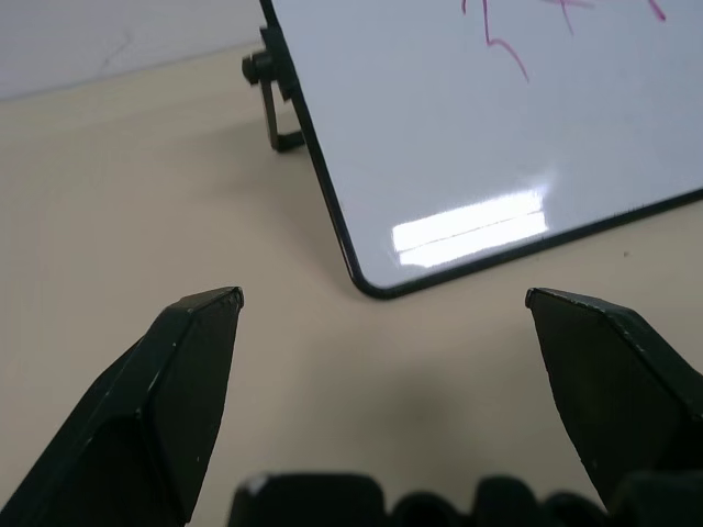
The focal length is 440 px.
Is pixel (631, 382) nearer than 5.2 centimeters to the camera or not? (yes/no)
no

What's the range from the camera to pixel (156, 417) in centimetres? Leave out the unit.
6.1

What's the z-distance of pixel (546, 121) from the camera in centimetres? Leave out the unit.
19.6

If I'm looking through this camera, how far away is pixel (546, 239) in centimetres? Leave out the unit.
18.9

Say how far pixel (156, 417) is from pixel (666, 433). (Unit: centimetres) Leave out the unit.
7.3

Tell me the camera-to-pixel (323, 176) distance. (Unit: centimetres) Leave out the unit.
18.6

